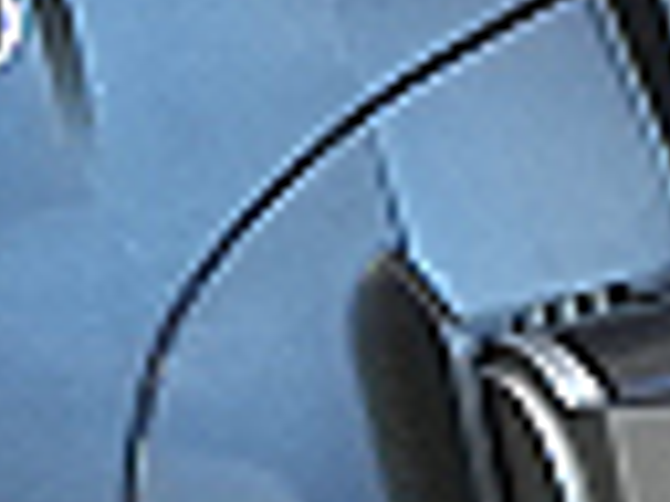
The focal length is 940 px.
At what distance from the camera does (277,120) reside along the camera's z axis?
41.9 cm

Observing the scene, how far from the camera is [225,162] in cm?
41.1

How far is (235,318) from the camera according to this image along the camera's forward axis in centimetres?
40.2

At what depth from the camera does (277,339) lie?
40.5 cm

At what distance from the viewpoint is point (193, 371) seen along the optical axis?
399 millimetres

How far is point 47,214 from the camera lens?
0.396m

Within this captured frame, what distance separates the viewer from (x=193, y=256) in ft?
1.326

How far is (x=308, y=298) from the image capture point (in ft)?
1.338

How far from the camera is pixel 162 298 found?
399mm
